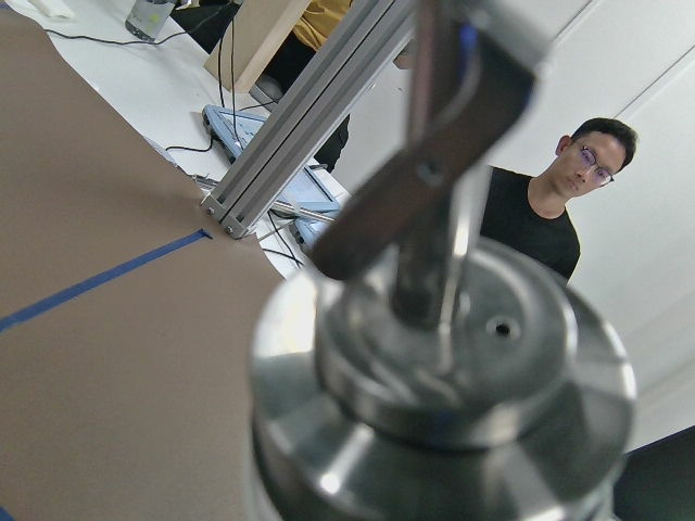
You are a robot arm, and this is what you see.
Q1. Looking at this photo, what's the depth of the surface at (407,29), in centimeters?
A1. 49.8 centimeters

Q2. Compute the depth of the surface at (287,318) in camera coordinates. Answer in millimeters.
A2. 132 millimeters

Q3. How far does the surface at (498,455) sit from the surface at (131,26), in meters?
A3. 1.235 meters

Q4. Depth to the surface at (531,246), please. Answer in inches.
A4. 62.3 inches

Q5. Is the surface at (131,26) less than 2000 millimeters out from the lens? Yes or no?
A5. yes

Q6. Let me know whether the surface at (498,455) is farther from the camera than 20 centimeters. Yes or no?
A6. no

